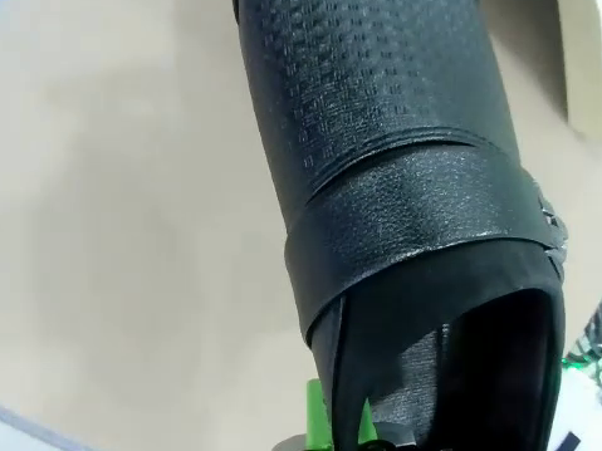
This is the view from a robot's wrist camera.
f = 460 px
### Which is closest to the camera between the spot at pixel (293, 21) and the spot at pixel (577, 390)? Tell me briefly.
The spot at pixel (293, 21), it seems.

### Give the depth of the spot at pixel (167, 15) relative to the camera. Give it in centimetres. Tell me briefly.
25.2cm.

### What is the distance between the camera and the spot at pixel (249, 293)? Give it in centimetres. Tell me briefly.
Looks like 31.5cm.

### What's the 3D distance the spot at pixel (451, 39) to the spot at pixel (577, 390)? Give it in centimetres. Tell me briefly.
They're about 63.6cm apart.

